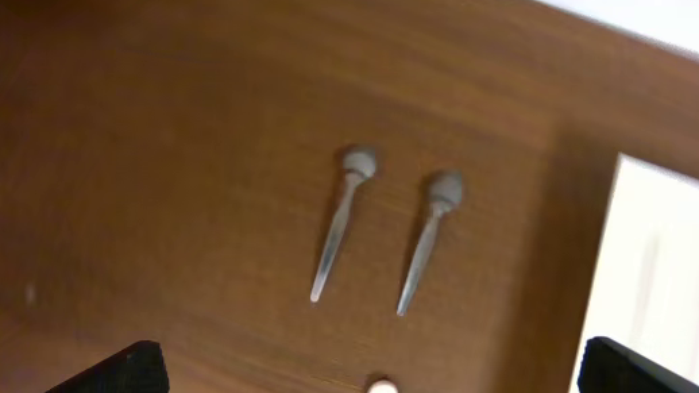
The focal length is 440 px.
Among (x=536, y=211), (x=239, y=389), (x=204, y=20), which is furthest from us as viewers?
(x=204, y=20)

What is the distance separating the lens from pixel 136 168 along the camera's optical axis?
0.378 metres

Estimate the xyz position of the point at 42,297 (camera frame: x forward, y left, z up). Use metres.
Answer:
(0.353, 0.239, -0.079)

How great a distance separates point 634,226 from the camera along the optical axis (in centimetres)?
37.1

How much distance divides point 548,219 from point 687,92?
201 millimetres

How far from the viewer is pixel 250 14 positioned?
1.357 feet

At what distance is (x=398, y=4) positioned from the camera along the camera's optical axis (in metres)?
0.420

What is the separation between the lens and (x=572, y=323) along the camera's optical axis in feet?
1.166

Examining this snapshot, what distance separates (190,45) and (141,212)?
6.14 inches

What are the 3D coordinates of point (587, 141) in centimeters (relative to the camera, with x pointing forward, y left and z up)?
(39.4, -22.1, 5.1)

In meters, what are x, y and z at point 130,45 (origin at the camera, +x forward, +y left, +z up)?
(0.403, 0.194, 0.134)

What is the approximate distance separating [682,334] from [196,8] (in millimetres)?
517

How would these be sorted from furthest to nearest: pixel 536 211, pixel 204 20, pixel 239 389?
pixel 204 20, pixel 536 211, pixel 239 389

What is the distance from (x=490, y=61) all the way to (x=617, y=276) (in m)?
0.225

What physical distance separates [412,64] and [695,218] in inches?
10.84

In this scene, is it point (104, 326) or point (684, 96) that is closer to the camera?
point (104, 326)

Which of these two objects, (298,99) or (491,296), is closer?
(491,296)

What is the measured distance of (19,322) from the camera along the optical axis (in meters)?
0.349

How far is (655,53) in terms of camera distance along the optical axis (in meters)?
0.417

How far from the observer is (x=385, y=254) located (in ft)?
1.200

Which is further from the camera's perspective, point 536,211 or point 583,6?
point 583,6

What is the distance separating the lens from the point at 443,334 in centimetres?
35.2

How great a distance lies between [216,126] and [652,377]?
371mm
